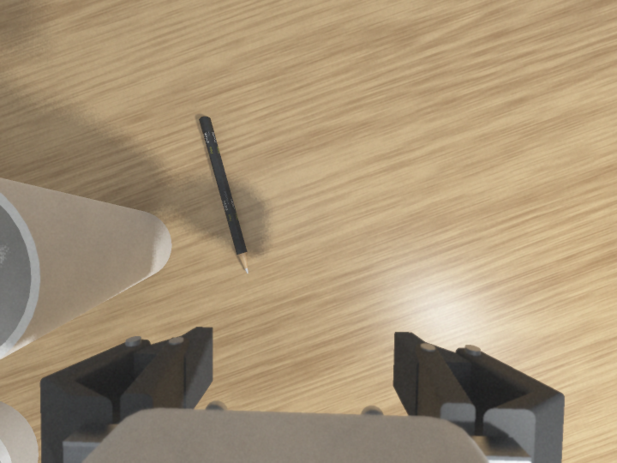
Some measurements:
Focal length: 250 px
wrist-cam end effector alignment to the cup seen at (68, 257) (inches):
left 3.6, up 1.7
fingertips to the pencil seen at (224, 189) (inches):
5.1
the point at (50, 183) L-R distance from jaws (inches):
left 7.7
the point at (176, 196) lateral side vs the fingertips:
left
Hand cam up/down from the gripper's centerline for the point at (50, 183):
up
